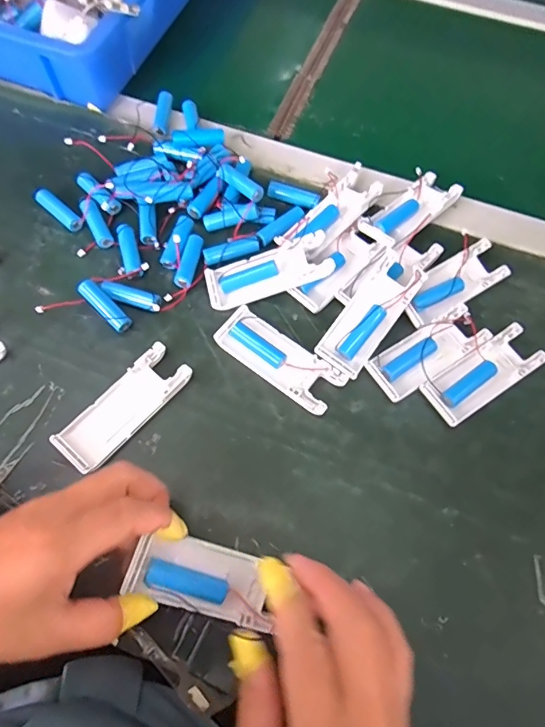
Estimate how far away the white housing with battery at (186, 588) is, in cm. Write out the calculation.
Endpoints: (121, 583), (273, 625)
True size ≈ 9.7 cm
Size in pixels = √((273 − 121)² + (625 − 583)²) = 158 px
Focal length ≈ 450 px
Depth = focal length × true size ÷ size in pixels = 450 × 9.7 ÷ 158 = 27.6 cm
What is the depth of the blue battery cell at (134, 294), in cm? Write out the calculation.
Endpoints: (100, 286), (161, 305)
True size ≈ 5.3 cm
Size in pixels = √((161 − 100)² + (305 − 286)²) = 64 px
Depth = focal length × true size ÷ size in pixels = 450 × 5.3 ÷ 64 = 37.3 cm
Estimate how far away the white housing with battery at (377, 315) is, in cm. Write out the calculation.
Endpoints: (419, 267), (344, 373)
True size ≈ 10.5 cm
Size in pixels = √((419 − 344)² + (373 − 267)²) = 130 px
Depth = focal length × true size ÷ size in pixels = 450 × 10.5 ÷ 130 = 36.3 cm
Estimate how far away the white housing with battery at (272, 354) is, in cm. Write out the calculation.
Endpoints: (218, 329), (327, 408)
True size ≈ 10.7 cm
Size in pixels = √((327 − 218)² + (408 − 329)²) = 135 px
Depth = focal length × true size ÷ size in pixels = 450 × 10.7 ÷ 135 = 35.7 cm
